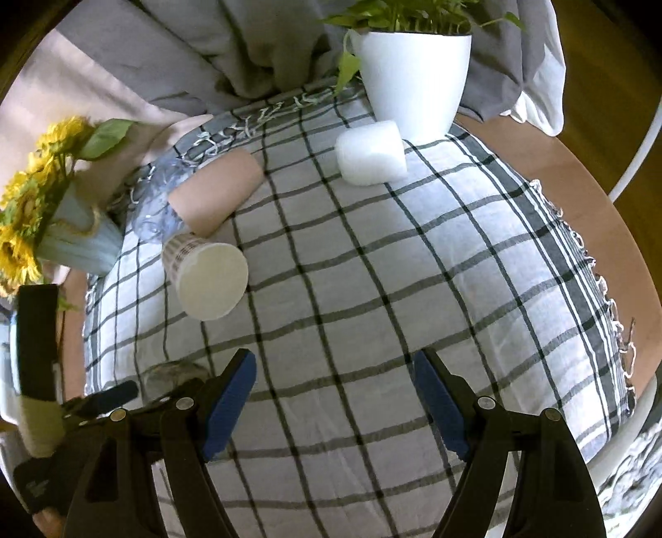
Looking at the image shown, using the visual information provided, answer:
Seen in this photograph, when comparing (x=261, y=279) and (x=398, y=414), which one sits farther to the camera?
(x=261, y=279)

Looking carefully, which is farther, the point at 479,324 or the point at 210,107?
the point at 210,107

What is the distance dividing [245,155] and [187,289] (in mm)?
169

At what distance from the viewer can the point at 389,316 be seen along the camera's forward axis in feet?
0.68

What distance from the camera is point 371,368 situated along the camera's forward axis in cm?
19.5

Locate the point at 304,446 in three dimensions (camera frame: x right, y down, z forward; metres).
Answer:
(-0.025, 0.136, 0.178)

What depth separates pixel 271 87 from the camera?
0.33 meters

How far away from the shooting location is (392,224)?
0.794 ft

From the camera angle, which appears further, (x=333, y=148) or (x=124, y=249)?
(x=124, y=249)

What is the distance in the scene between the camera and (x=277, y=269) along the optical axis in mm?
247

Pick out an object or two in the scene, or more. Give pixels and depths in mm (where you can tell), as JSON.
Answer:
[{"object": "white foam cup", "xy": [370, 153], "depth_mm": 222}, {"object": "sunflower vase", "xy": [79, 240]}, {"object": "white plant pot", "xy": [414, 79], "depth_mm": 193}]

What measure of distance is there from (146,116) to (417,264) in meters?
0.52

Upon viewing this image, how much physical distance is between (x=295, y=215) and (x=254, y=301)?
0.10 metres

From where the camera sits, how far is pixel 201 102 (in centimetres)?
33.8

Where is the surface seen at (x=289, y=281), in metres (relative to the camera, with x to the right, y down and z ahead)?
(-0.042, -0.001, 0.239)

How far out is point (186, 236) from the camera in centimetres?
23.2

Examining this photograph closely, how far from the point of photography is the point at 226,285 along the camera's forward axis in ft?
0.73

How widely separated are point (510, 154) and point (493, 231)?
158 mm
